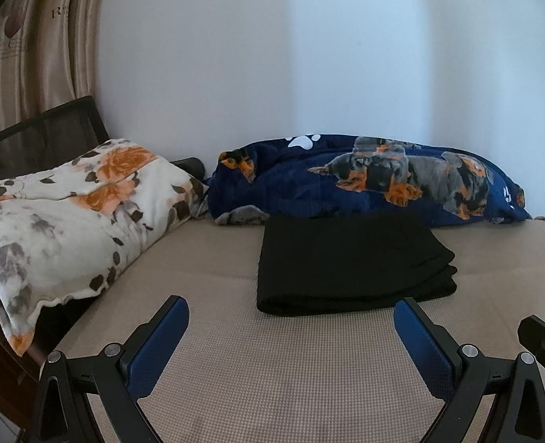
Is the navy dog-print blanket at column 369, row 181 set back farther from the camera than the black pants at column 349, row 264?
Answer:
Yes
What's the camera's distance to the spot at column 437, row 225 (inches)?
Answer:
Approximately 17.3 inches
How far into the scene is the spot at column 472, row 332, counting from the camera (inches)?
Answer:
Approximately 8.3 inches
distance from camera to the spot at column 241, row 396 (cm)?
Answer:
Approximately 19.8 centimetres
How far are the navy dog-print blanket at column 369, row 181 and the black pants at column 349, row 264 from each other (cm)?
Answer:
Approximately 20.9 centimetres
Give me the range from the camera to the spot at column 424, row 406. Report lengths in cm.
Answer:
Approximately 15.2 centimetres
